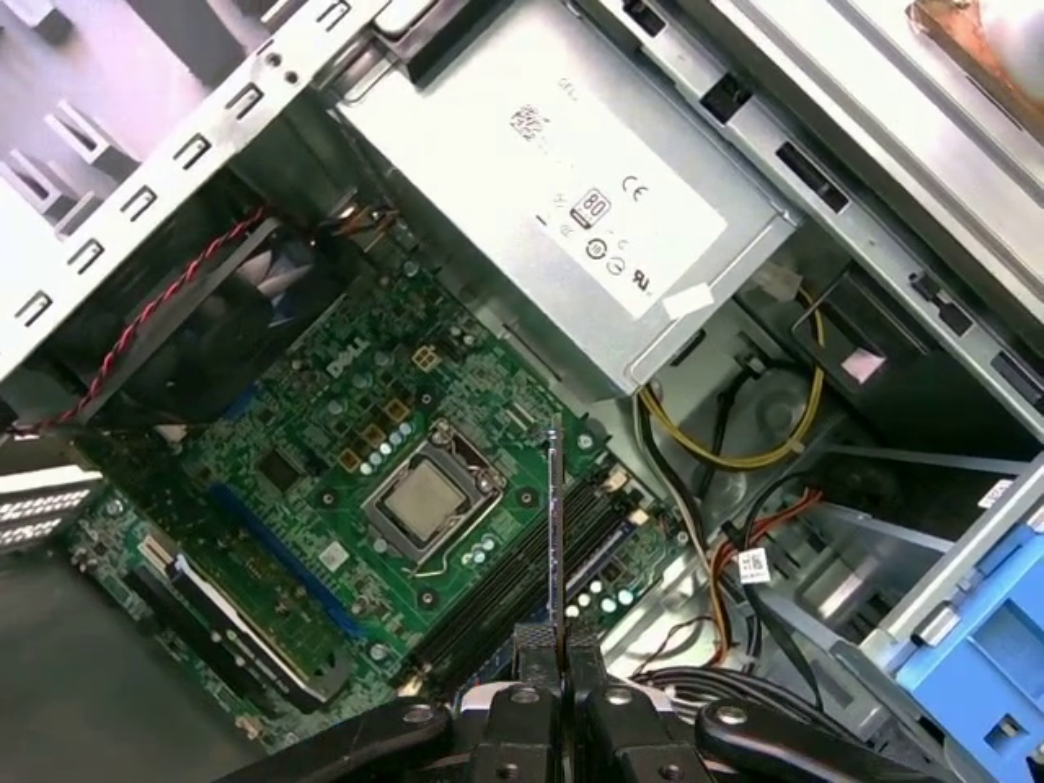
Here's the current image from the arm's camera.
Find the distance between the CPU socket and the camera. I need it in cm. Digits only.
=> 34.0
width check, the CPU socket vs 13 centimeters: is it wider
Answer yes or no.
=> no
